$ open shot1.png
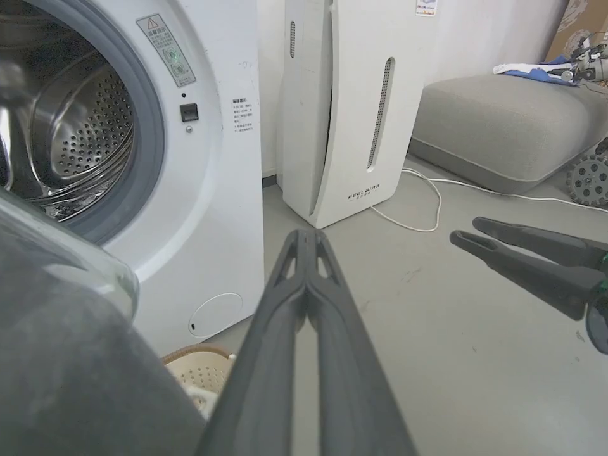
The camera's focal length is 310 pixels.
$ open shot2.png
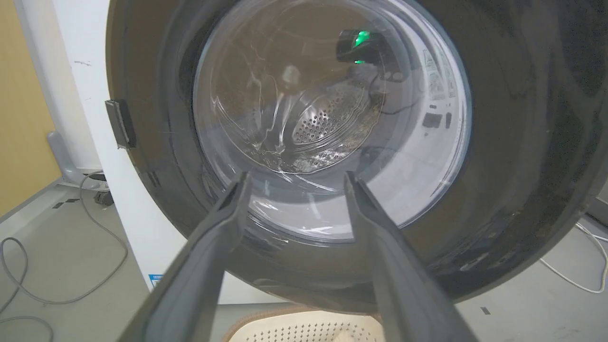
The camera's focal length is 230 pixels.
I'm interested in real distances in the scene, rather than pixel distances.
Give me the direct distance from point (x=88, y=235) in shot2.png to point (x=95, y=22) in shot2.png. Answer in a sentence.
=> The distance is about 75.3 cm.
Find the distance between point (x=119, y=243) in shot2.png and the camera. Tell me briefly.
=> Around 69.9 cm.
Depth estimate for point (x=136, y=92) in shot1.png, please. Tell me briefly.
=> Maybe 35.5 cm.
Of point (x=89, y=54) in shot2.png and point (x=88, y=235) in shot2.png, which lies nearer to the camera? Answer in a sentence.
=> It's point (x=89, y=54) in shot2.png.
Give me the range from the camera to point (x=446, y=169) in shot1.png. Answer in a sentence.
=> Its depth is about 123.7 cm.
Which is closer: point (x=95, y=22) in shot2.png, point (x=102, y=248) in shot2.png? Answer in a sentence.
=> Point (x=95, y=22) in shot2.png sits closer.
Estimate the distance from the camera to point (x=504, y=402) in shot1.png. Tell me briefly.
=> Maybe 59.6 cm.
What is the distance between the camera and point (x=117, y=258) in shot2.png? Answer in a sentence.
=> The depth is 65.3 cm.
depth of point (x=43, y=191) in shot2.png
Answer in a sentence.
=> It's 77.6 cm away.
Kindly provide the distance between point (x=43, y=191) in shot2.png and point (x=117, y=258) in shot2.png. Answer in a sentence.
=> It comes to 43.7 cm.
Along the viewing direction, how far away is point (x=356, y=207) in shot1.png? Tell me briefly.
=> Roughly 100.9 cm.
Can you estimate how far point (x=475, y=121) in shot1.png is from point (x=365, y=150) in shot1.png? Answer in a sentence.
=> They're about 50.2 cm apart.
